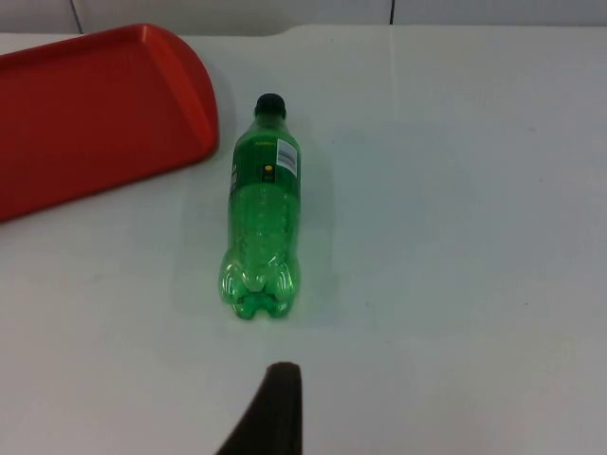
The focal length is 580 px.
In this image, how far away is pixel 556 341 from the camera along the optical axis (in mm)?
442

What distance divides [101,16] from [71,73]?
11.9 centimetres

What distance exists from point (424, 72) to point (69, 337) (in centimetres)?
47.0

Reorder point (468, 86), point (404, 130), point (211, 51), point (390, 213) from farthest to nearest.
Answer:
1. point (211, 51)
2. point (468, 86)
3. point (404, 130)
4. point (390, 213)

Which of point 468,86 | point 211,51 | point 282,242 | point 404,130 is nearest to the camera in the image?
point 282,242

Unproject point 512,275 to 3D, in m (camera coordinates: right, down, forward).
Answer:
(0.174, 0.026, 0.481)

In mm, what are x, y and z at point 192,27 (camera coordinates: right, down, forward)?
(-141, -277, 746)

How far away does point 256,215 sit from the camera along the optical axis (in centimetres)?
45.2

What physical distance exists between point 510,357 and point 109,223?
1.168 ft

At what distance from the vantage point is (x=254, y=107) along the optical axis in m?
0.63

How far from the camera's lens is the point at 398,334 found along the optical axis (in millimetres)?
447

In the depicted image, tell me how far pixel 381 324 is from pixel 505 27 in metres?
0.47

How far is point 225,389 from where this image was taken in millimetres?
420

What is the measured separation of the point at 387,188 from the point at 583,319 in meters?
0.20

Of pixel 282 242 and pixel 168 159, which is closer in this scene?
pixel 282 242

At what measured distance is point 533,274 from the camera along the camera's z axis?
481mm

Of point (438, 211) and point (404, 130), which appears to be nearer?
point (438, 211)

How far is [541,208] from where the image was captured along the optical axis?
0.53 metres

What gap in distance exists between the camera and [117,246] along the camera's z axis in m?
0.51

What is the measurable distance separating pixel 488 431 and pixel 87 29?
671 millimetres

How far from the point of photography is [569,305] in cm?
46.2

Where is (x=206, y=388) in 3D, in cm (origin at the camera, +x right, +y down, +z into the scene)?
(-7.0, 10.5, 42.1)

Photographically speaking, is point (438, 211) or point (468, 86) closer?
point (438, 211)
